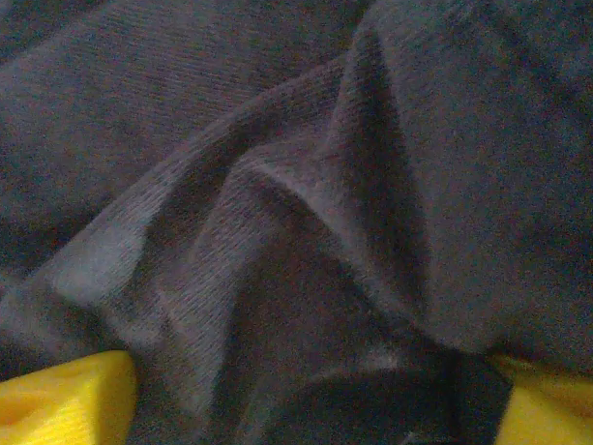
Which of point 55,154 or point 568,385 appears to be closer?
point 568,385

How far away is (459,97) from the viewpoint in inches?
2.77

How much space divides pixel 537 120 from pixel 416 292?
39mm

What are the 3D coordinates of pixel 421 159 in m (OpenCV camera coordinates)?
(0.024, -0.012, 0.073)

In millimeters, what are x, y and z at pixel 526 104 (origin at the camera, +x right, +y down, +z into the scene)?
(42, -21, 70)

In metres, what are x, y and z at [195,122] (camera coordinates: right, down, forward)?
(-0.023, -0.023, 0.088)

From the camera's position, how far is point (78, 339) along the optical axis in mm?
88

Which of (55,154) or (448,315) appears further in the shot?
(55,154)

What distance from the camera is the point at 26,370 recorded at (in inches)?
3.54

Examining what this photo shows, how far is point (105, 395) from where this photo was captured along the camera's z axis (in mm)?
78

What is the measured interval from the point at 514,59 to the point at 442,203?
0.029 m

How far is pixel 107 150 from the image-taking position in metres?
0.094

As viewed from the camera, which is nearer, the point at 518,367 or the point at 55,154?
the point at 518,367

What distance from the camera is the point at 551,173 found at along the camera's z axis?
2.73 inches

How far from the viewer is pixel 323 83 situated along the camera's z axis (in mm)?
80

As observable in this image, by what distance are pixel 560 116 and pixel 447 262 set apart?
33mm

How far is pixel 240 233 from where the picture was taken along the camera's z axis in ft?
0.266

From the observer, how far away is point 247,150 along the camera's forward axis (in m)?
0.083

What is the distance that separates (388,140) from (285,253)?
3.2 centimetres

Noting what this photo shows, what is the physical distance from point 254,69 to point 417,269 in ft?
0.184

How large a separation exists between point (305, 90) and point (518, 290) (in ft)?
0.187
